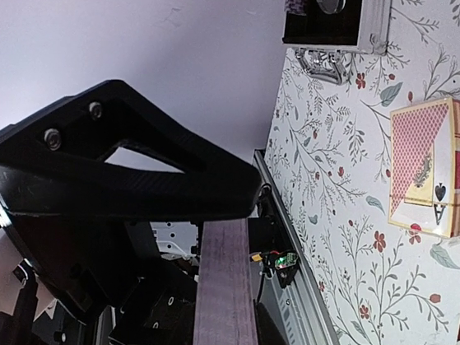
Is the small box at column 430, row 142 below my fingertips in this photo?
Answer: No.
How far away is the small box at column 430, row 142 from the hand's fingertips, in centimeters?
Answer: 16.8 cm away.
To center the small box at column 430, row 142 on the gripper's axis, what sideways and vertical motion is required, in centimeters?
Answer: Move the gripper 14.1 cm right and 4.0 cm up.
